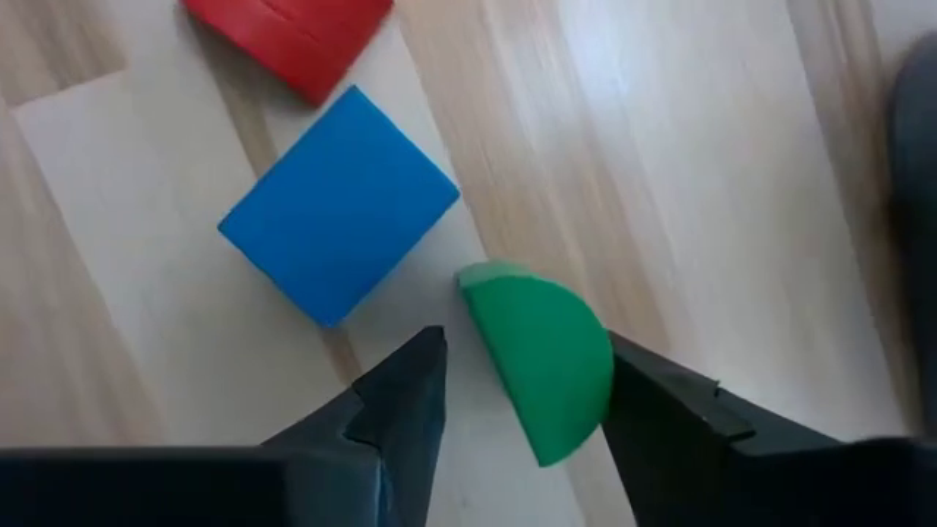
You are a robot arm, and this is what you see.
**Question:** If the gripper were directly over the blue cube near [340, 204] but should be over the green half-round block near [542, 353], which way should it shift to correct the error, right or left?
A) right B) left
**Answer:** A) right

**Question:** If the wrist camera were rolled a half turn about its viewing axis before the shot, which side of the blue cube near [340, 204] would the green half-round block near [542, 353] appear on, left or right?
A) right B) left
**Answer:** B) left

